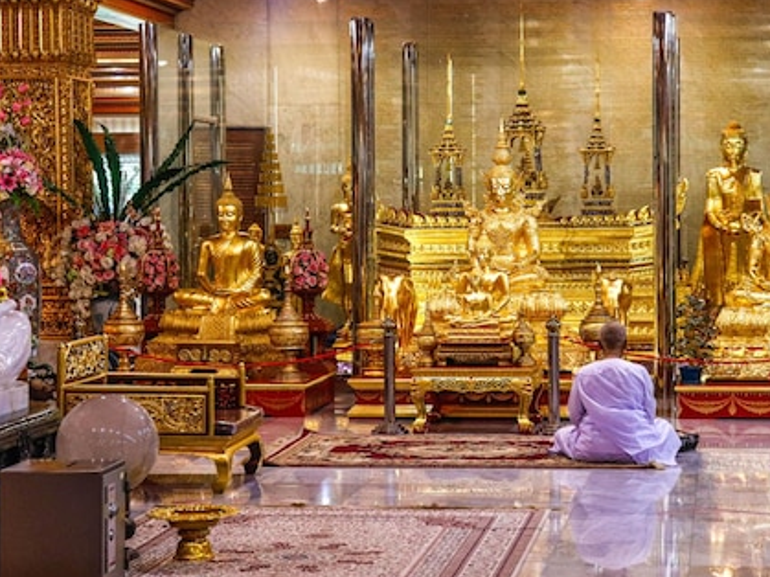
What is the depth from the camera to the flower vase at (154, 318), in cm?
1317.2
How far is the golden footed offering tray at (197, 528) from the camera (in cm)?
690.2
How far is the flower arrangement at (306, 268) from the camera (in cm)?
1294.5
